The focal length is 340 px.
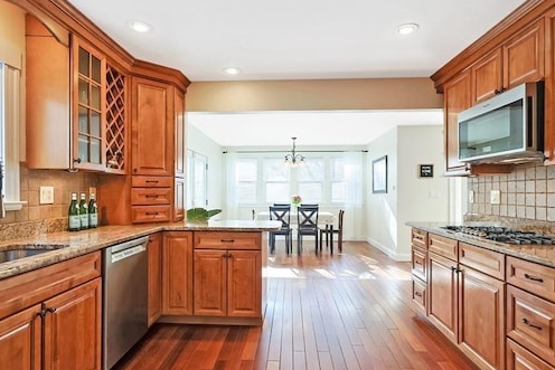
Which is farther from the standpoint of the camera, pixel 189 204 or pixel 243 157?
pixel 243 157

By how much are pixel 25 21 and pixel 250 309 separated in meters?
2.57

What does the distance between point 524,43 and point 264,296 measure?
264cm

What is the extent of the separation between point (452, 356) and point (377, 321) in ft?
2.36

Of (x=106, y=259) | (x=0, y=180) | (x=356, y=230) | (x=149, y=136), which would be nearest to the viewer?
(x=0, y=180)

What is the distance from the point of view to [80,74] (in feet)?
7.78

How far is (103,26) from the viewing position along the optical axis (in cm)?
242

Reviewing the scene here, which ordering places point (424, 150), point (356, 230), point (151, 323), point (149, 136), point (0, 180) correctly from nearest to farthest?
point (0, 180) < point (151, 323) < point (149, 136) < point (424, 150) < point (356, 230)

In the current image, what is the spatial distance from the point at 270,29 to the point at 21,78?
5.47 ft

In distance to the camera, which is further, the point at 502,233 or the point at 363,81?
the point at 363,81

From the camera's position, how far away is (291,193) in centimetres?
835

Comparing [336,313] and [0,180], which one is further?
[336,313]

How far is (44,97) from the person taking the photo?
2.19 meters

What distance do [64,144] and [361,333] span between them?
260 cm

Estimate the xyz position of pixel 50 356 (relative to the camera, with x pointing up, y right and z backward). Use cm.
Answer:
(-76, -101, -142)

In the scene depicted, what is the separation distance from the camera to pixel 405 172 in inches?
237

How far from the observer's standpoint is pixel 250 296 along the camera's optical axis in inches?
109

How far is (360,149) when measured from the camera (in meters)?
8.21

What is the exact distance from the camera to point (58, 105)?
7.23ft

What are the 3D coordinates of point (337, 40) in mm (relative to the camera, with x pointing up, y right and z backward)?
(1084, 447, -2645)

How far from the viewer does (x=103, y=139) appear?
2583mm

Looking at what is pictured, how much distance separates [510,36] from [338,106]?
1.43 metres

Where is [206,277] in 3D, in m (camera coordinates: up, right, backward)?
(-0.78, -0.60, -2.77)
